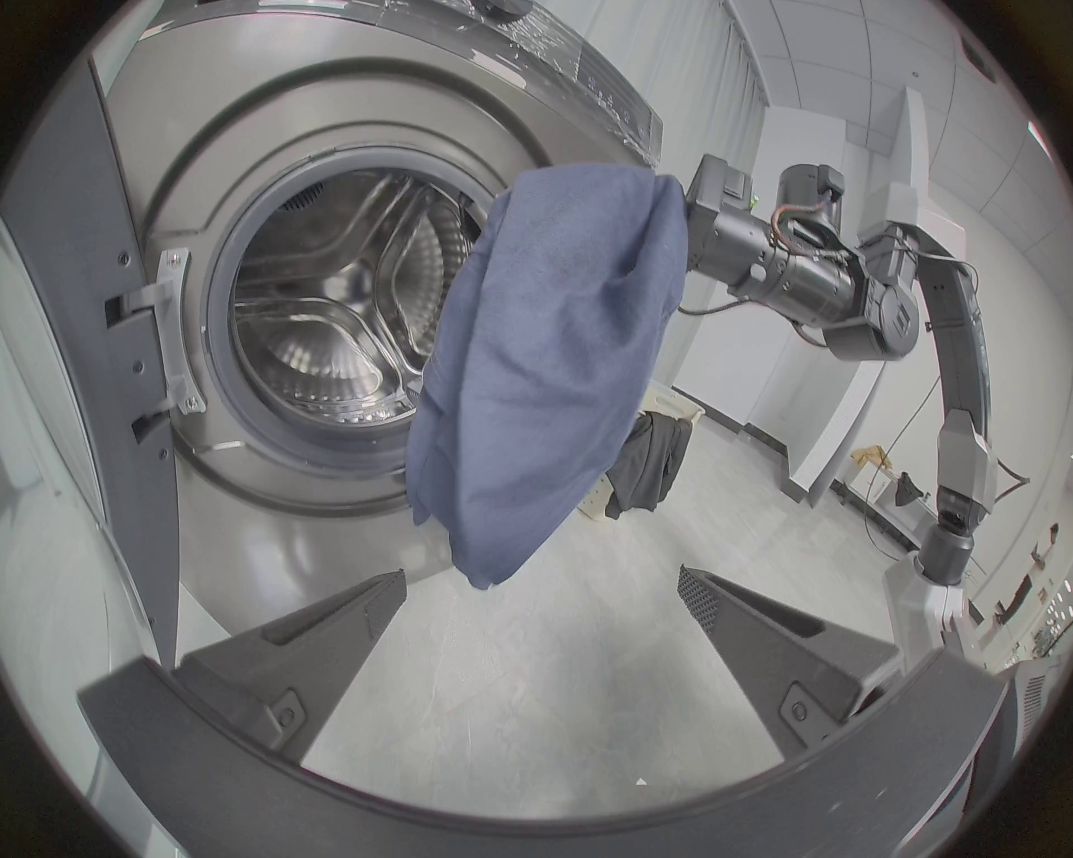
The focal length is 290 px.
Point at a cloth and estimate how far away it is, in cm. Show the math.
Position in the image: (642, 475)
Endpoints: (623, 510), (670, 416)
Apparent size = sqrt((670 - 623)^2 + (510 - 416)^2) = 105 px
Actual size: about 23.4 cm
Distance from the camera = focal length * actual size / apparent size = 290 * 23.4 / 105 = 64.6 cm
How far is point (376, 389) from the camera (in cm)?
54.4
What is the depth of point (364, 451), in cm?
29.6
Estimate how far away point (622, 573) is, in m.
0.64
